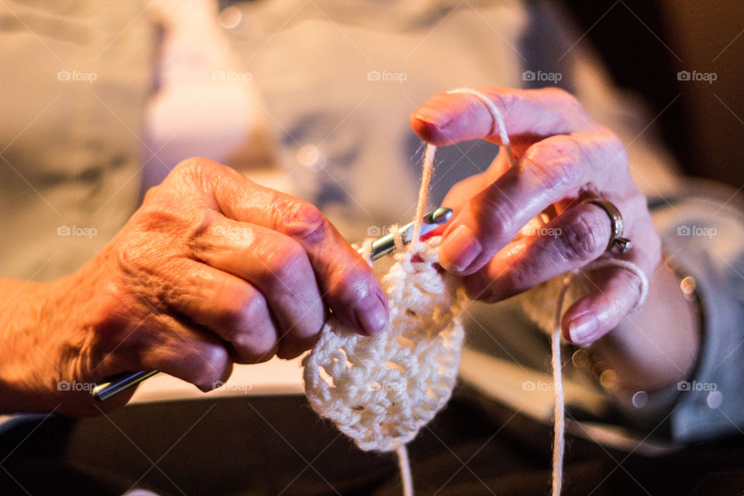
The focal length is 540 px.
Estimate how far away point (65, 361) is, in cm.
18.0
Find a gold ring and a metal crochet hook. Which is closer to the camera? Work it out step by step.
Gold ring: at (614, 225), depth: about 19.2 cm
Metal crochet hook: at (378, 250), depth: about 17.2 cm
Compare the depths: 17.2 < 19.2
Answer: metal crochet hook
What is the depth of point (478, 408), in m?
0.26
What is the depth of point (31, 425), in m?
0.22
